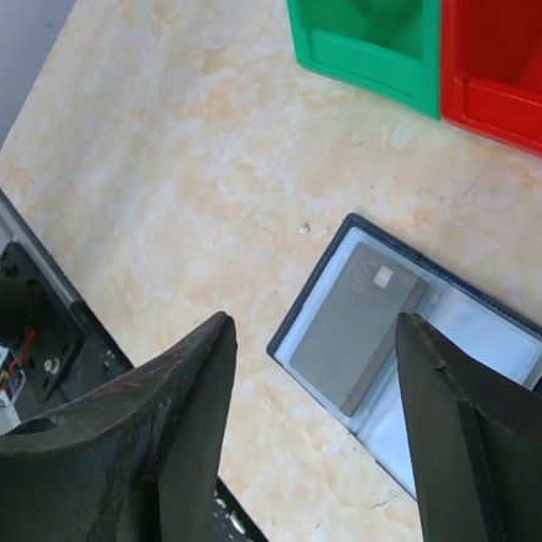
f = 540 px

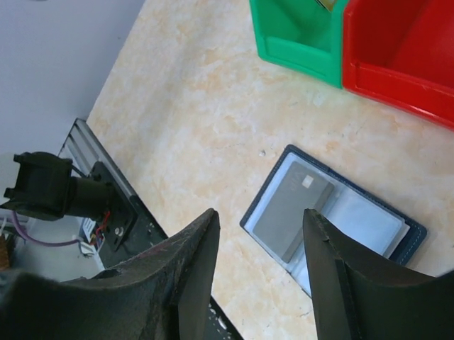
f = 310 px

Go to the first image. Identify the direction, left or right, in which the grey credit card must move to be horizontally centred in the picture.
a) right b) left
b
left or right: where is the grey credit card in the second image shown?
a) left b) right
b
